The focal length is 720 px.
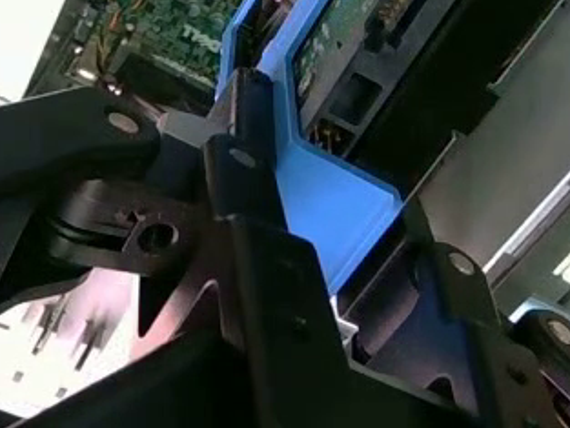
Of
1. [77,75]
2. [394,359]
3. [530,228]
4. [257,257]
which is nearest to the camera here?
[257,257]

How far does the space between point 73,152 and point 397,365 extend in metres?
0.062

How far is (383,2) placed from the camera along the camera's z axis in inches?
5.02

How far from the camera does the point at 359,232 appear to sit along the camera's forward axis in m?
0.137

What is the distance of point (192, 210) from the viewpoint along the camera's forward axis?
11.0 centimetres

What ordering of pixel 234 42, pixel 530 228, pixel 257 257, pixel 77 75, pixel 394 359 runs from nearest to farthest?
pixel 257 257 → pixel 394 359 → pixel 234 42 → pixel 530 228 → pixel 77 75

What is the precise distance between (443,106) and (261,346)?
72 millimetres

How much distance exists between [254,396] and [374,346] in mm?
60

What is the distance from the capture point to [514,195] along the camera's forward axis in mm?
378

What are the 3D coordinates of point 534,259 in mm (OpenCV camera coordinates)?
(120, 22, 352)

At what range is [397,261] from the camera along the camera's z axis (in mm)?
134

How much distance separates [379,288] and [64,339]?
499mm

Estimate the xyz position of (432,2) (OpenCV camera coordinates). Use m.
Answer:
(0.026, -0.037, 0.125)

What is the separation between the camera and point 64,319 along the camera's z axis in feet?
1.885

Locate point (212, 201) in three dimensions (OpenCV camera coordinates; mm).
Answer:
(-11, -2, 104)

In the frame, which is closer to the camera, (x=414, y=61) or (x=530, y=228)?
(x=414, y=61)

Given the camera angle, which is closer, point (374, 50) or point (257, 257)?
point (257, 257)

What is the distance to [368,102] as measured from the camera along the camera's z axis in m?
0.135

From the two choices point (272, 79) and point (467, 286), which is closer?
point (467, 286)

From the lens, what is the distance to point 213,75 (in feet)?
1.500

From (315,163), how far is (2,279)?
0.057m

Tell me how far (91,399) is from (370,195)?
7.4 cm

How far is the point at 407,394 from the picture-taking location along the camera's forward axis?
92 mm
